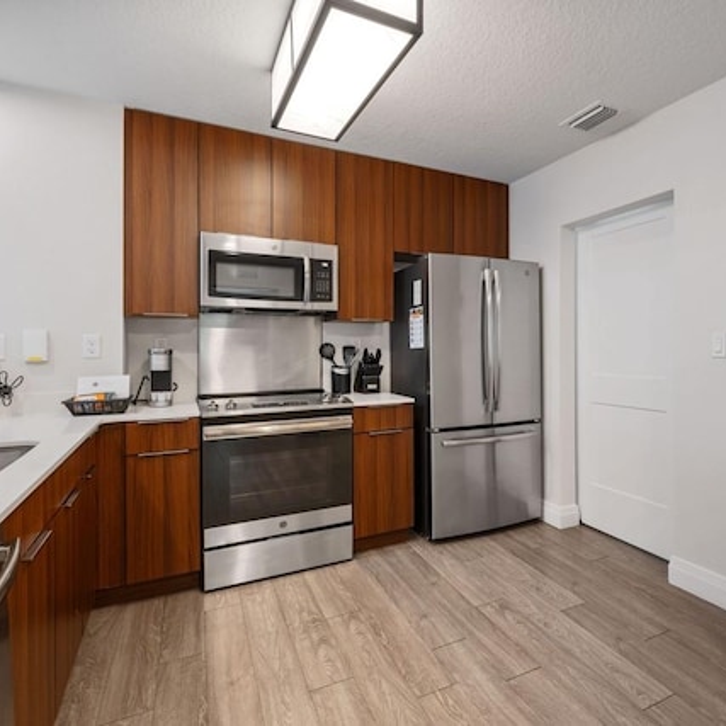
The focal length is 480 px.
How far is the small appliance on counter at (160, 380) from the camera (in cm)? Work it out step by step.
Opposite edges: (161, 347), (163, 406)
True span ~ 32.7 cm
Span in pixels = sqrt((163 - 161)**2 + (406 - 347)**2) = 59 px
Depth = focal length * true span / span in pixels = 480 * 32.7 / 59 = 266.0 cm
